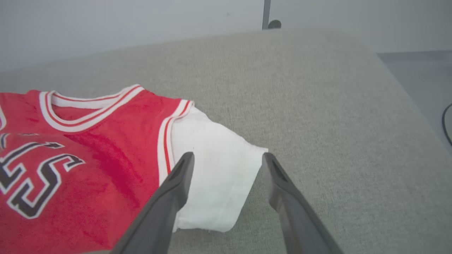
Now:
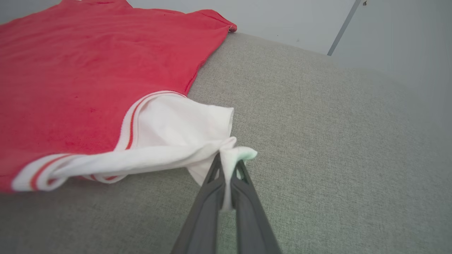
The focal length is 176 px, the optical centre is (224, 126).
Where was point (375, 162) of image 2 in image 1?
[311, 168]
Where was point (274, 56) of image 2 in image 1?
[199, 74]
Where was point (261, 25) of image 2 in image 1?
[186, 17]
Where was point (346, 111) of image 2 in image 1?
[278, 116]
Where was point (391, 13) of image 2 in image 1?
out of view
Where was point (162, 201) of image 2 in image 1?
out of view
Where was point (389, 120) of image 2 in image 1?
[324, 104]
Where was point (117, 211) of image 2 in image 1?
out of view
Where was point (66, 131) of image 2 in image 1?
out of view
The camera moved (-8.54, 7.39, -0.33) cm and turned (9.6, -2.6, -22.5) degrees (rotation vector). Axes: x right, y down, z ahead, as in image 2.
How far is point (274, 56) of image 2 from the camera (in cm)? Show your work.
In image 1: (199, 74)
Lens distortion: small
With the camera's turn undone = (199, 74) rotated by (-9.6, 2.6, 22.5) degrees = (223, 100)
Shift in x = 223 − 274 = -51 px
Pixels from centre = 223 − 224 = -1 px
Depth = (focal length × move right − pixels from centre × move ahead) ÷ shift = (176 × (-8.54) − (-1) × (-0.33)) ÷ (-51) = (-1503.04 − 0.33) ÷ (-51) = -1503.37 ÷ (-51) = 29.5 cm
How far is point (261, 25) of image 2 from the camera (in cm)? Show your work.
In image 1: (186, 17)
Lens distortion: small
With the camera's turn undone = (186, 17) rotated by (-9.6, 2.6, 22.5) degrees = (232, 50)
Shift in x = 232 − 261 = -29 px
Pixels from centre = 232 − 224 = 8 px
Depth = (focal length × move right − pixels from centre × move ahead) ÷ shift = (176 × (-8.54) − 8 × (-0.33)) ÷ (-29) = (-1503.04 − (-2.64)) ÷ (-29) = -1500.4 ÷ (-29) = 51.7 cm
